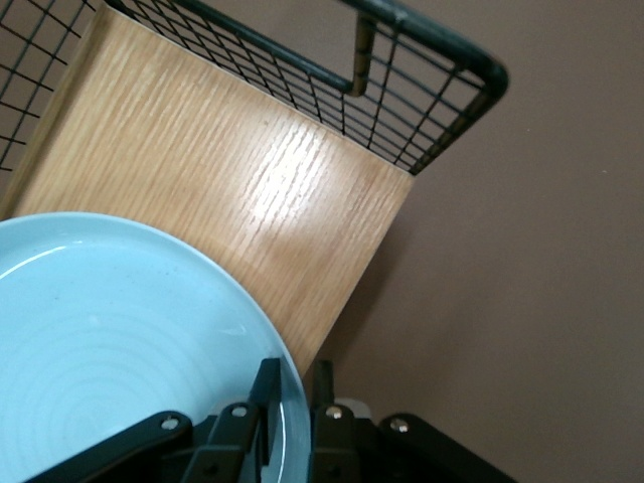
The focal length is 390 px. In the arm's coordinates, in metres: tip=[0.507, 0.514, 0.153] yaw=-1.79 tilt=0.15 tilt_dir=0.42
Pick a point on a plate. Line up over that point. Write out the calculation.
Plate: at (126, 327)
Where the gripper would land: (298, 384)
Error right in the picture ≈ -0.072 m
Error up in the picture ≈ 0.025 m
Picture right, in the arm's axes = (cos(yaw), sin(yaw)) = (cos(-1.79), sin(-1.79)) = (-0.217, -0.976)
Picture up, in the arm's axes = (-sin(yaw), cos(yaw)) = (0.976, -0.217)
Move = error right · picture right + error up · picture up = -0.072 · (-0.217, -0.976) + 0.025 · (0.976, -0.217) = (0.040, 0.065) m
Goal = tip + move = (0.507, 0.514) + (0.040, 0.065) = (0.547, 0.579) m
Distance to move = √(0.040² + 0.065²) = 0.076 m
Already lined up (within 0.02 m)? 0.076 ≥ 0.02, so no
